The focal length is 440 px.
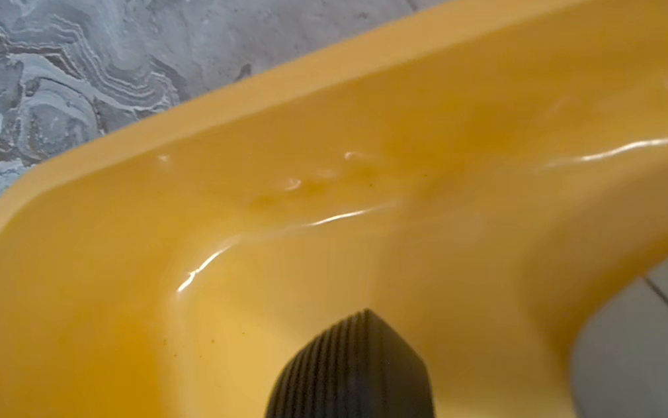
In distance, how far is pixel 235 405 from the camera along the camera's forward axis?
14.6 centimetres

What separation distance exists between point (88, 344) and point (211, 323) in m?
0.037

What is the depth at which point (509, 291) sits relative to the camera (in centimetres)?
11.2

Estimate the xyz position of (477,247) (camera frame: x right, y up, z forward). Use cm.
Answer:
(3.7, -1.0, 11.5)

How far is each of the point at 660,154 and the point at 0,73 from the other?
237 millimetres

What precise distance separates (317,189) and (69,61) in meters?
0.121

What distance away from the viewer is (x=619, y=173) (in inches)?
4.05

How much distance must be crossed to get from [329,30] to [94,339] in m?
0.111

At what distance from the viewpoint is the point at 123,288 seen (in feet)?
0.453

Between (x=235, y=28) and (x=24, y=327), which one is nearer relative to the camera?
(x=24, y=327)

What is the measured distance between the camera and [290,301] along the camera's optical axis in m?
0.137

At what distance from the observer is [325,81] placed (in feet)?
0.240

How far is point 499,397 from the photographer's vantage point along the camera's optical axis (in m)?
0.112

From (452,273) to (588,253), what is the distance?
32 millimetres

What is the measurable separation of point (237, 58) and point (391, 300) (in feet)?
0.288

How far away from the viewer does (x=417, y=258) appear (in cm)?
12.1

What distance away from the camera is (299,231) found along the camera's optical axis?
0.447 ft

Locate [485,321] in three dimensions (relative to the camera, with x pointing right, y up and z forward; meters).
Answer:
(0.040, -0.028, 0.114)

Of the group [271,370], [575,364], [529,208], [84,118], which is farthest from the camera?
[84,118]

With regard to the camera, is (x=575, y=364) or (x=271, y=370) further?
(x=271, y=370)

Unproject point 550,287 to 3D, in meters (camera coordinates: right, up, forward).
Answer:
(0.054, -0.019, 0.108)

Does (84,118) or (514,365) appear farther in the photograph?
(84,118)

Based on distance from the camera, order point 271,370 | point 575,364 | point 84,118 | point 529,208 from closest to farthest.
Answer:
point 575,364 → point 529,208 → point 271,370 → point 84,118
